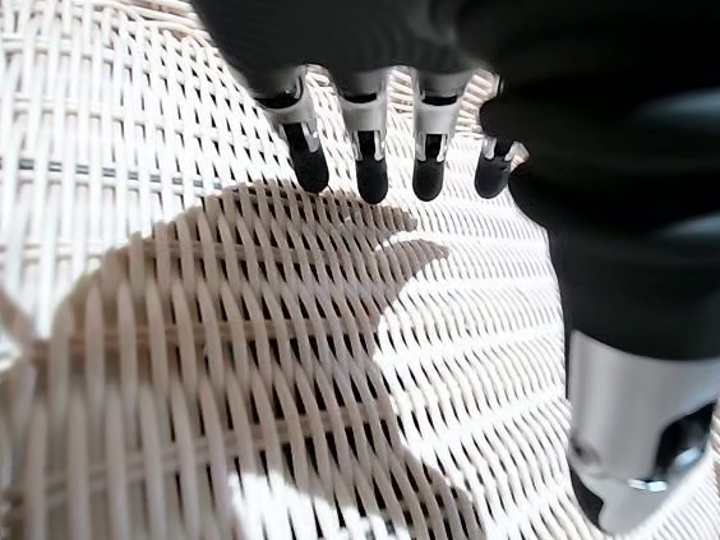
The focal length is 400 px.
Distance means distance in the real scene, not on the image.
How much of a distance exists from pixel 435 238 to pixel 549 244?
0.451 ft

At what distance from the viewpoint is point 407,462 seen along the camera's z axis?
117mm

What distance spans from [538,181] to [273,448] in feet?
0.278

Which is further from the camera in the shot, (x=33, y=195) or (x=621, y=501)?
(x=33, y=195)

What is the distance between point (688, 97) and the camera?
4.3cm

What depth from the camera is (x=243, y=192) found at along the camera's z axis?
149 mm

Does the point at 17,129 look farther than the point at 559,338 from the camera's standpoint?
No

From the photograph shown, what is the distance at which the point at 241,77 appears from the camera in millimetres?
99

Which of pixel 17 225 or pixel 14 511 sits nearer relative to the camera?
pixel 14 511

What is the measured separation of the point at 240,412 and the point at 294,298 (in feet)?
0.142

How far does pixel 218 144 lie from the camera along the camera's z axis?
156mm

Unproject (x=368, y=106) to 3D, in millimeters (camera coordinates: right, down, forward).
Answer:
(3, -51, 131)

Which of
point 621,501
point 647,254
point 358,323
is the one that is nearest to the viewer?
point 647,254

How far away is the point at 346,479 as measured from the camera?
4.08 inches

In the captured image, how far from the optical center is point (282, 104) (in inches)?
4.71

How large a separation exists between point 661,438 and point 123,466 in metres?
0.103

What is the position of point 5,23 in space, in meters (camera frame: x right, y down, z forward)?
(-0.105, -0.073, 0.129)

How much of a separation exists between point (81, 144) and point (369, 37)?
0.094 m

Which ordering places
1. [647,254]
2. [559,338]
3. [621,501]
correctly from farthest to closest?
1. [559,338]
2. [621,501]
3. [647,254]

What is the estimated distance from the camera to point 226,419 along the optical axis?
0.318 feet

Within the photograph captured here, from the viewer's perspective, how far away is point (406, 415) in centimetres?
12.8

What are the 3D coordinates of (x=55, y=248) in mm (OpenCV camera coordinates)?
(-73, -5, 101)
